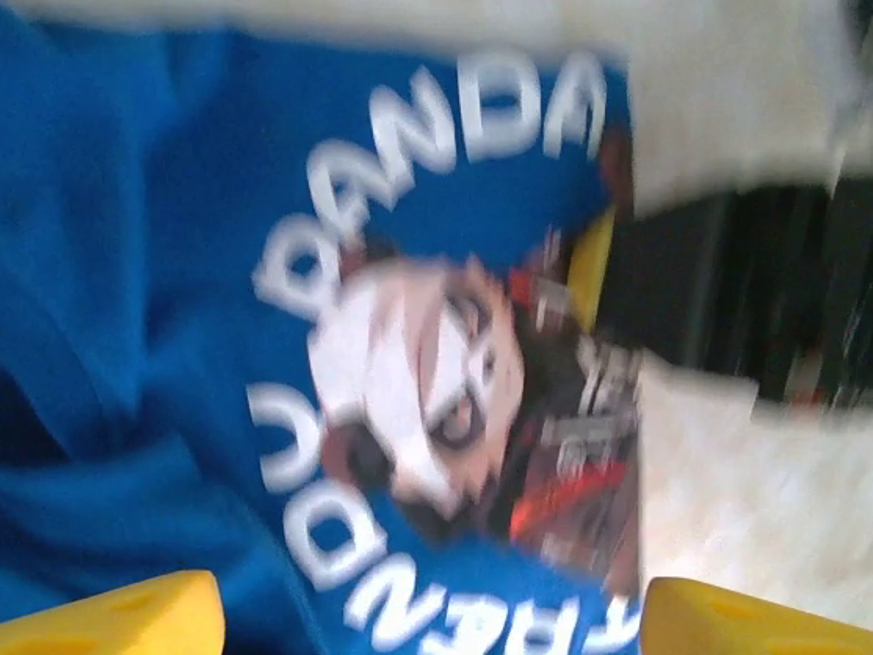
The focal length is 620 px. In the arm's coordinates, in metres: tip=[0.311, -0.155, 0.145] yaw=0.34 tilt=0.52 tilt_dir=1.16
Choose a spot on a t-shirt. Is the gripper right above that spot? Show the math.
T-shirt: pixel (91, 314)
Spot straight below the gripper: (308, 468)
Offset right in the picture ~ -0.057 m
Offset up in the picture ~ 0.046 m
Picture right, in the arm's axes = (cos(yaw), sin(yaw)) = (cos(0.34), sin(0.34)) = (0.943, 0.333)
Picture up, in the arm's axes = (-sin(yaw), cos(yaw)) = (-0.333, 0.943)
Move = offset right * picture right + offset up * picture up = -0.057 * (0.943, 0.333) + 0.046 * (-0.333, 0.943) = (-0.069, 0.024) m
Target = tip + move = (0.311, -0.155) + (-0.069, 0.024) = (0.242, -0.131) m
Length of the move = sqrt((-0.069)**2 + 0.024**2) = 0.073 m
Lined up (within 0.02 m)? 0.073 >= 0.02, so no
